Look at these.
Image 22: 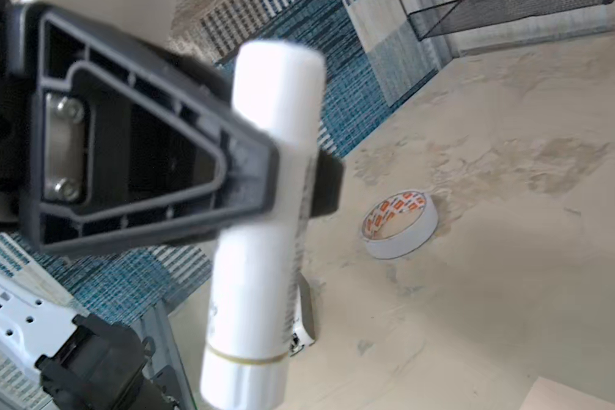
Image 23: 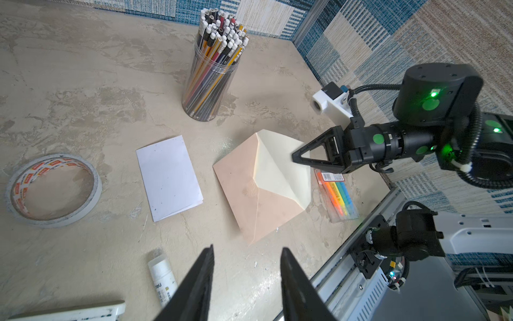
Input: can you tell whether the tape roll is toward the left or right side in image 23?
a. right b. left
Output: b. left
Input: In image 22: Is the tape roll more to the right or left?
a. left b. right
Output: b. right
